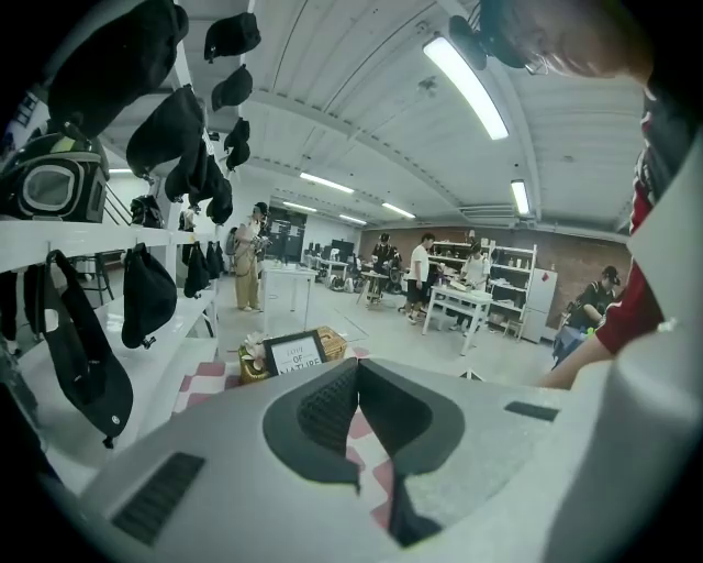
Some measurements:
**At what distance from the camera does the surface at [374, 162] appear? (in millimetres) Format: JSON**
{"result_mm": 2723}

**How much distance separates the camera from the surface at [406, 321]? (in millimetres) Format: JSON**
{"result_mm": 2891}

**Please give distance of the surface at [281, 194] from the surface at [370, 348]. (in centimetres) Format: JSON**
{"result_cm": 480.8}

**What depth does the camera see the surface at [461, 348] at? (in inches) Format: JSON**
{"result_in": 81.7}

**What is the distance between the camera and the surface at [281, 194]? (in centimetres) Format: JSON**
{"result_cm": 440.9}

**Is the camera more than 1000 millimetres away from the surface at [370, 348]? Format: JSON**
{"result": true}

